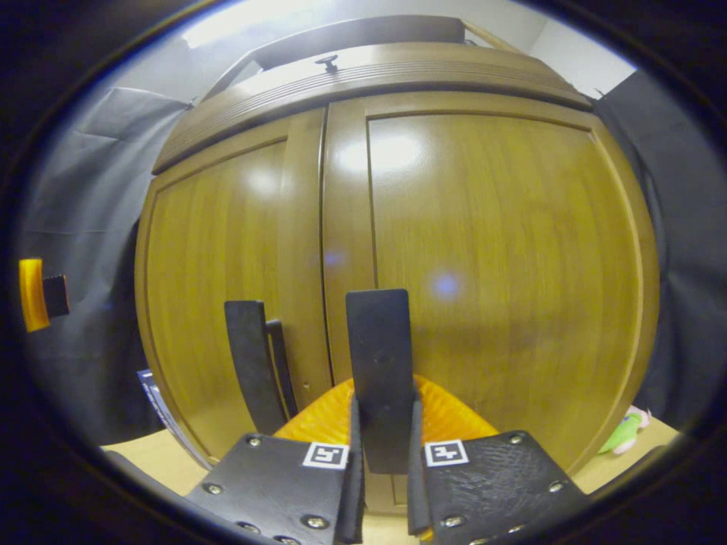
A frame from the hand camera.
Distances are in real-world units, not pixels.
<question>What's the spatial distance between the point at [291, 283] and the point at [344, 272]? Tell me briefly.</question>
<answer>That's roughly 1.6 in.</answer>
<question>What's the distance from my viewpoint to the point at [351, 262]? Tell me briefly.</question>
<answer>Estimated at 6.2 in.</answer>
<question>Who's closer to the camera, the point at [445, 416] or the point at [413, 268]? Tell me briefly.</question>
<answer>It's the point at [445, 416].</answer>
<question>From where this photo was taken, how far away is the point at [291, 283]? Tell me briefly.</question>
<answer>Its depth is about 6.6 in.</answer>
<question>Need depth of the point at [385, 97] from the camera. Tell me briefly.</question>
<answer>Its depth is about 6.4 in.</answer>
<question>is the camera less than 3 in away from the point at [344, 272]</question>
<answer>Nope.</answer>
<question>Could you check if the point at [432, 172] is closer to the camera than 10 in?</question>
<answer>Yep.</answer>
